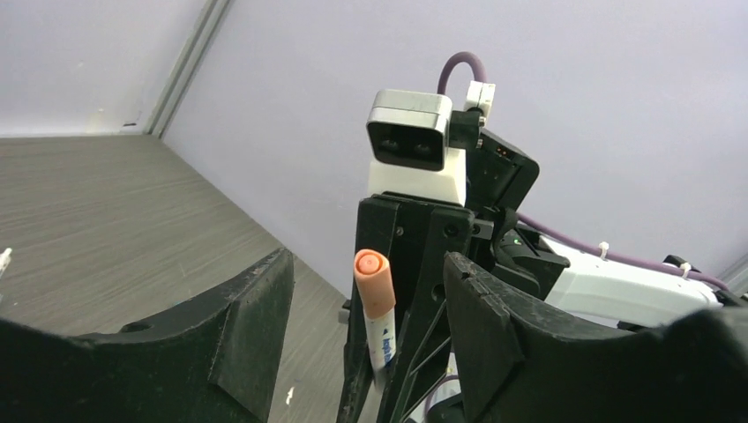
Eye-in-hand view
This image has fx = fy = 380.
> In this picture, how far from the camera is the salmon pink pen cap? Answer in a sentence.
The camera is 13 centimetres from the salmon pink pen cap.
> Confirm or deny: the salmon pink pen cap is wider than 3 centimetres.
no
